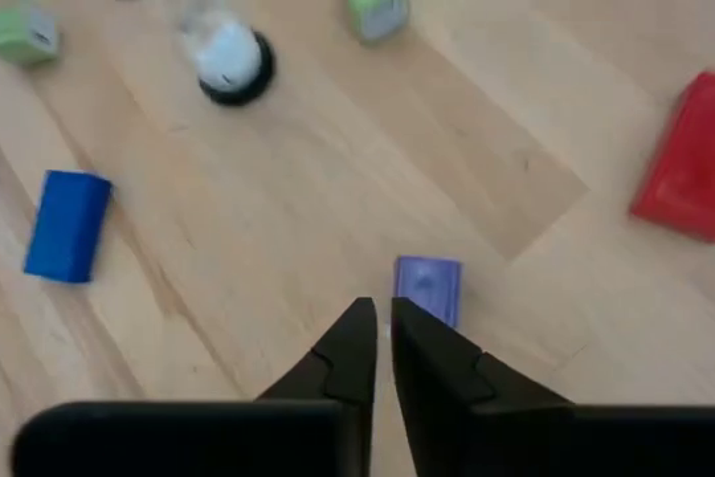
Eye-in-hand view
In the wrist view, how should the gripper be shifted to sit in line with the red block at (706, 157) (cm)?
13.2cm to the right; 2.8cm up
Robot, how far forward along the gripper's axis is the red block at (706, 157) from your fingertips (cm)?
7.1cm
